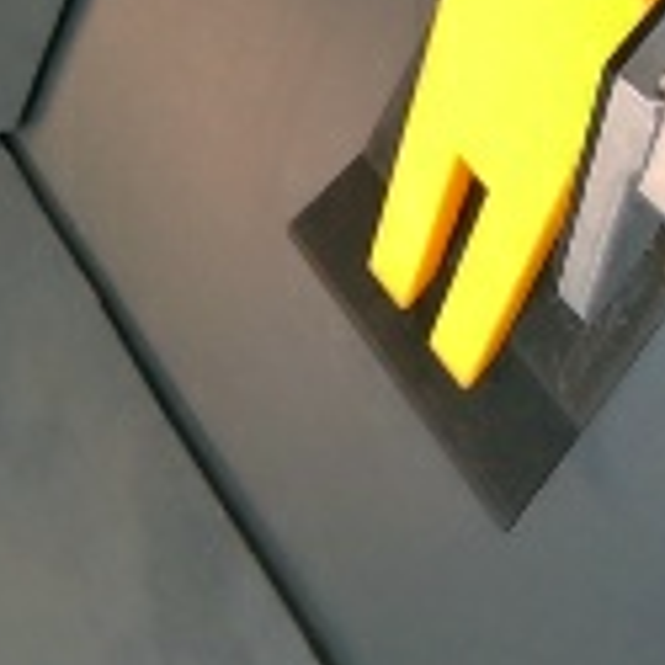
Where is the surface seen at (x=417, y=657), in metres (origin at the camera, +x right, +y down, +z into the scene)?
(0.037, 0.105, 0.371)

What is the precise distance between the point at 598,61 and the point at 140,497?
11.24 inches

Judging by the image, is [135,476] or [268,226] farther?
[135,476]

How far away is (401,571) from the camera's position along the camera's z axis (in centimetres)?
36.9

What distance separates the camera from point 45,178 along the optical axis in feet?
1.487

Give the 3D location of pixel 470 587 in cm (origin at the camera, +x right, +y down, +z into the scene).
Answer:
(5.8, 7.8, 35.2)

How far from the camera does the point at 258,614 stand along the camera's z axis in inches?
15.51

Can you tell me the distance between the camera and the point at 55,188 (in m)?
0.450

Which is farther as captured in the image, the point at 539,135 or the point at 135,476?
the point at 135,476

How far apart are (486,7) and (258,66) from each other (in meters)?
0.172

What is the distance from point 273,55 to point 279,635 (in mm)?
197

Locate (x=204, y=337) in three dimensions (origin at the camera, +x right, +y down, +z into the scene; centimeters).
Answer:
(-6.2, 0.1, 40.9)

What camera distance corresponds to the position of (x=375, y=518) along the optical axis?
37.2 centimetres

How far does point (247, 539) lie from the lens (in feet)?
1.357

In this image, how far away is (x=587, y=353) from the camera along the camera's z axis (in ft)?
0.991

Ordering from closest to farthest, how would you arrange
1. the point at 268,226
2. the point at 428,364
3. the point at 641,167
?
1. the point at 641,167
2. the point at 428,364
3. the point at 268,226

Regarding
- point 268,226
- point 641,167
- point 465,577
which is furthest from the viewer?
point 268,226

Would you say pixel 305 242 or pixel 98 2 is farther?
pixel 98 2

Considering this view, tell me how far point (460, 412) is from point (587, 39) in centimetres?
13.7

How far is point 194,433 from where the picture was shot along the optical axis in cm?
42.3

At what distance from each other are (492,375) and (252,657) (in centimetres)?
15.6

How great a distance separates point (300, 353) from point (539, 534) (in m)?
0.120

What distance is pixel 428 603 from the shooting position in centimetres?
36.4
